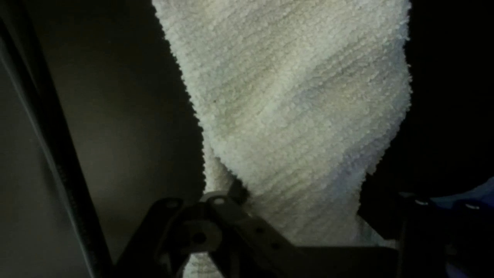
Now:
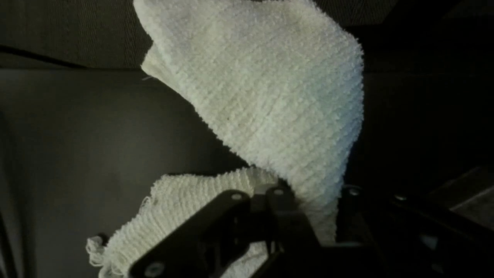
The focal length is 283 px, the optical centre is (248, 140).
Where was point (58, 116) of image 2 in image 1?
out of view
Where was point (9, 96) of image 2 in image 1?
out of view
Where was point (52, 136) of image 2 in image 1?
out of view
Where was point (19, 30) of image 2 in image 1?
out of view
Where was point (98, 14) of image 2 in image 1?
out of view
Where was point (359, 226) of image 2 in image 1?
on the gripper
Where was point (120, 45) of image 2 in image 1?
out of view
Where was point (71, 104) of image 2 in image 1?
out of view
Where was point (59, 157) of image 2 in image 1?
out of view
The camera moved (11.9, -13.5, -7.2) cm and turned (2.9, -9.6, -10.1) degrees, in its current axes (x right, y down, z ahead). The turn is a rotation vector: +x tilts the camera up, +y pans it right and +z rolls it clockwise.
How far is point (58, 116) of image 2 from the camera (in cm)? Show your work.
In image 1: out of view, so can't triangulate
Depth ≈ 22.4 cm
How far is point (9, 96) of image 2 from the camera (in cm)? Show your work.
In image 1: out of view, so can't triangulate
Depth ≈ 23.0 cm
